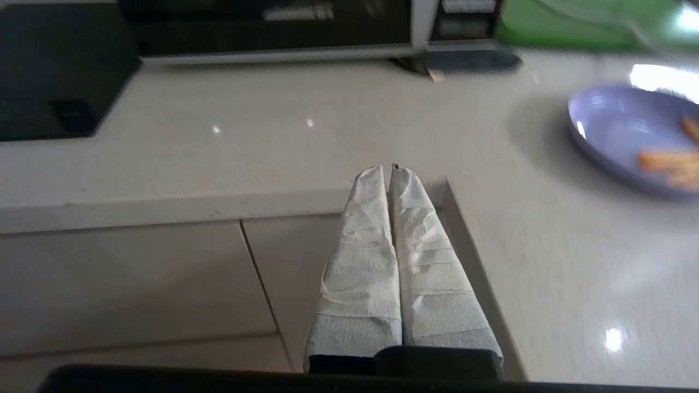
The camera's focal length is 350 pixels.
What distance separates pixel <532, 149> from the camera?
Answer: 39.8 cm
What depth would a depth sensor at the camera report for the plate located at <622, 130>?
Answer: 42.9 cm
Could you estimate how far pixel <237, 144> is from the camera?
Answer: 39.7 cm
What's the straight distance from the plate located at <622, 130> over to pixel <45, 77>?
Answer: 77.1 cm
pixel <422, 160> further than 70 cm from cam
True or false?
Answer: false
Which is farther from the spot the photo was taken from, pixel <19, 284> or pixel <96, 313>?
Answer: pixel <96, 313>
